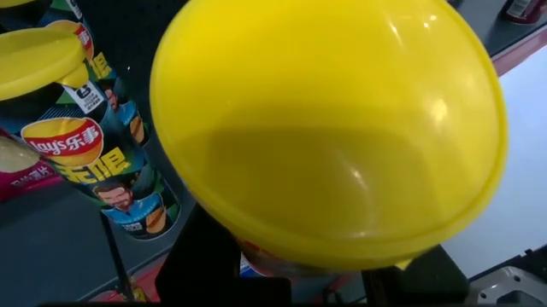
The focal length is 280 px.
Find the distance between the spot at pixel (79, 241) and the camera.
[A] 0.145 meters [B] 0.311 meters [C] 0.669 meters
[B] 0.311 meters
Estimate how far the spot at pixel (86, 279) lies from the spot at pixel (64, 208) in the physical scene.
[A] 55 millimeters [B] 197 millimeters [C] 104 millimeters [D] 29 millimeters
[C] 104 millimeters
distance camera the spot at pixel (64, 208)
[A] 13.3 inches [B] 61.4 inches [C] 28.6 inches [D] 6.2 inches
[A] 13.3 inches
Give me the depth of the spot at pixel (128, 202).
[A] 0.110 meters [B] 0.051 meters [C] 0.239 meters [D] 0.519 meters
[C] 0.239 meters
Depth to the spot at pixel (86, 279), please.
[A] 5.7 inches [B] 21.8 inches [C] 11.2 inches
[C] 11.2 inches
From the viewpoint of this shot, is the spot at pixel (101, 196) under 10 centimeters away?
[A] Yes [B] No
[B] No
